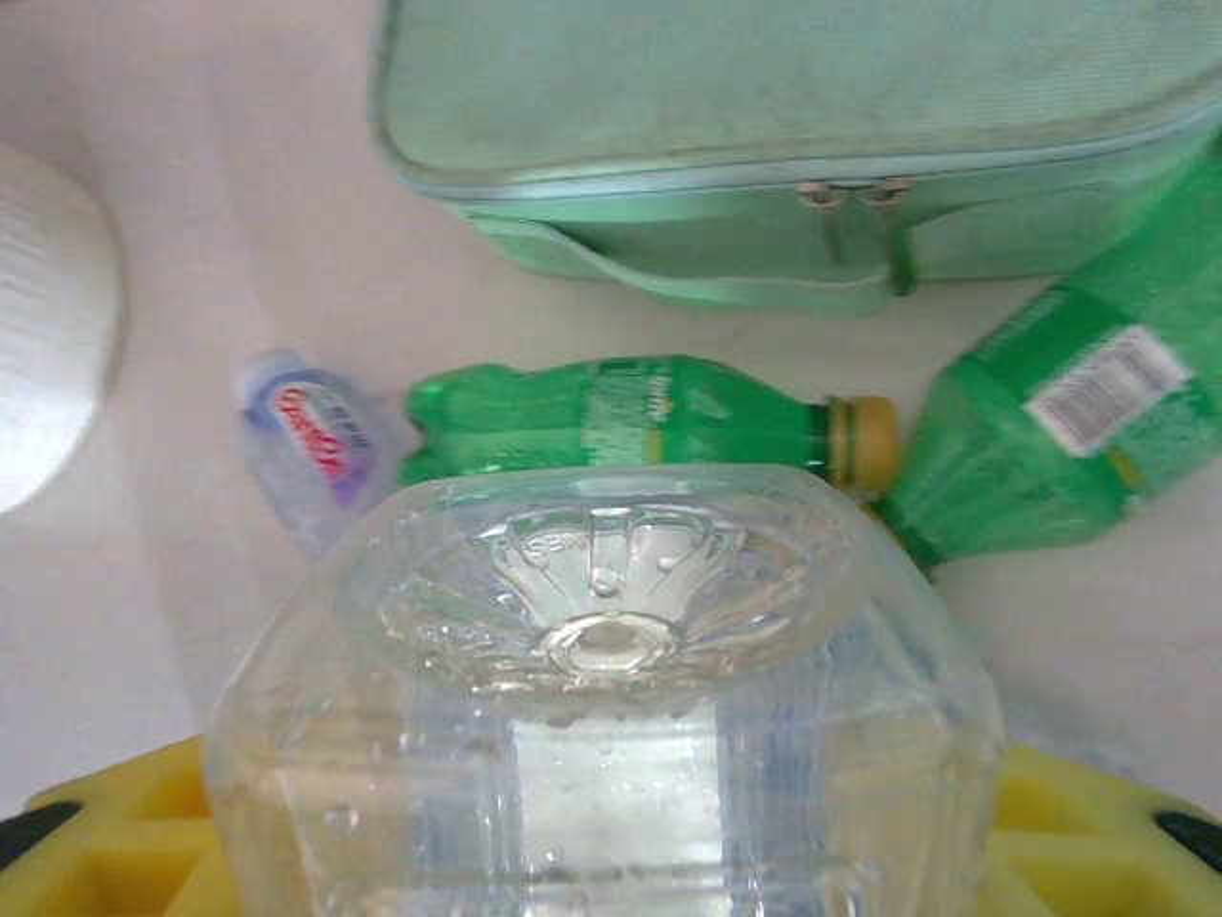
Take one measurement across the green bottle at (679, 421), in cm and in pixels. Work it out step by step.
True span ≈ 15.8 cm
Opposite edges: (412, 418), (897, 424)
Span in the image = sqrt((897 - 412)^2 + (424 - 418)^2) = 485 px
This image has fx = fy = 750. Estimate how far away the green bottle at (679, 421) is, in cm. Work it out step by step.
Distance = focal length * true span / span in the image = 750 * 15.8 / 485 = 24.4 cm
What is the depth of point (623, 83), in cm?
21.4
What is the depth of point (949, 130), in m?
0.175
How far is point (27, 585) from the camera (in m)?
0.424
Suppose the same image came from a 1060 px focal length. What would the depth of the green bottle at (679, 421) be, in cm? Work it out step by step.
Distance = focal length * true span / span in the image = 1060 * 15.8 / 485 = 34.5 cm
